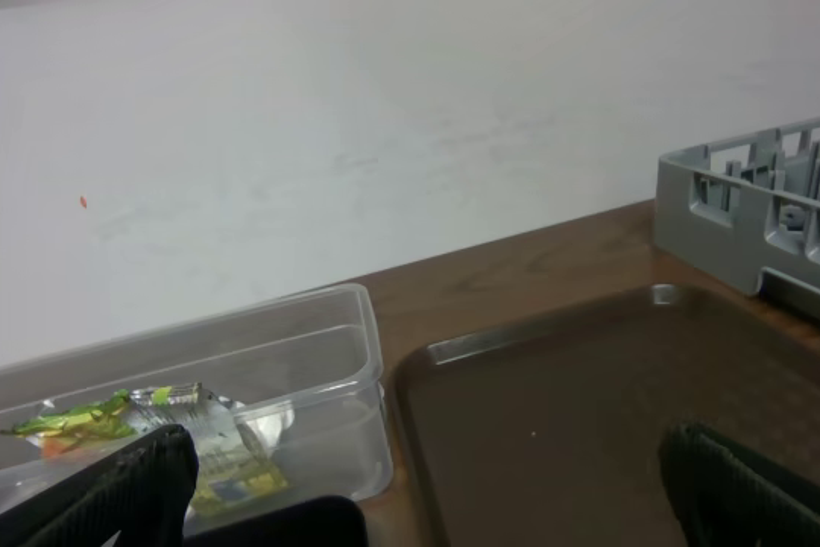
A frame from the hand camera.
Along the gripper's forward direction, how far do the fingertips have left to the brown tray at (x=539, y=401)? about 21.8 centimeters
do i go right to grab the brown tray? Answer yes or no. yes
